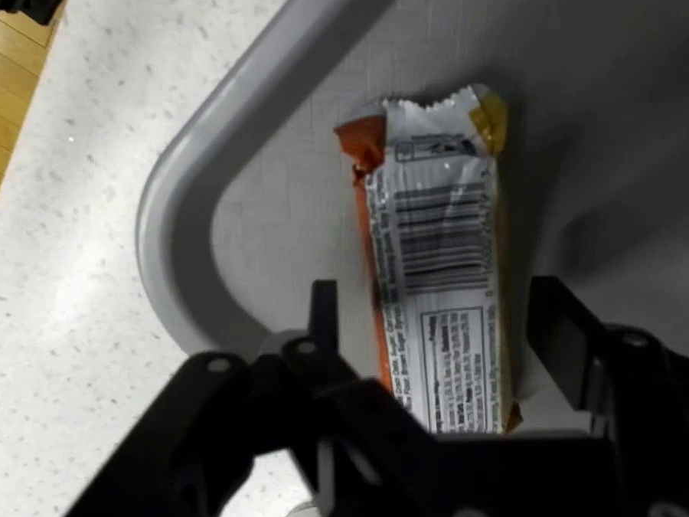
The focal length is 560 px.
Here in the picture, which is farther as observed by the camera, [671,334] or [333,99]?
[671,334]

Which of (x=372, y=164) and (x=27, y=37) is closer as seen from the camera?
(x=372, y=164)

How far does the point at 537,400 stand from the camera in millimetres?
209

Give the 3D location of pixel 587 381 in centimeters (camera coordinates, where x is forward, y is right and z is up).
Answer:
(12.4, 5.3, -2.7)

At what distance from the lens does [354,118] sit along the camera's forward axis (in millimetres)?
167

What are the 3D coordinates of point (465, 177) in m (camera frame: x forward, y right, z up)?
(0.147, 0.031, 0.021)

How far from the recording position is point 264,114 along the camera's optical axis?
0.528 ft

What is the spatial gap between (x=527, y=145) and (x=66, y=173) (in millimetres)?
150

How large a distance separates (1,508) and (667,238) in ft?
1.018

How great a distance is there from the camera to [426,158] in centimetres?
14.7

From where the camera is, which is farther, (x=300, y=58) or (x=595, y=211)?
(x=595, y=211)

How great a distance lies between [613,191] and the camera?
17.1 centimetres

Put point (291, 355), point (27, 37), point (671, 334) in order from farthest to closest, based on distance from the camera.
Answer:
point (27, 37) > point (671, 334) > point (291, 355)

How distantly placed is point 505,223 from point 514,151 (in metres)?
0.023

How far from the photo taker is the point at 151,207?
17.0 cm

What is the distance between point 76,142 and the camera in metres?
0.181

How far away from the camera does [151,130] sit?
17.7 cm

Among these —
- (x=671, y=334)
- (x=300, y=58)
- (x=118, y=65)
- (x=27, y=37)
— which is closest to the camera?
(x=300, y=58)

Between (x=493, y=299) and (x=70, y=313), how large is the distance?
0.516 feet

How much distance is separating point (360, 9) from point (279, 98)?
32 millimetres

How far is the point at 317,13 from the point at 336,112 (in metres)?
0.032

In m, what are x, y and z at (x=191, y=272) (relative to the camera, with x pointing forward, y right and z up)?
(0.187, -0.052, -0.005)

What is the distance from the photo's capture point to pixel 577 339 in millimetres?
129
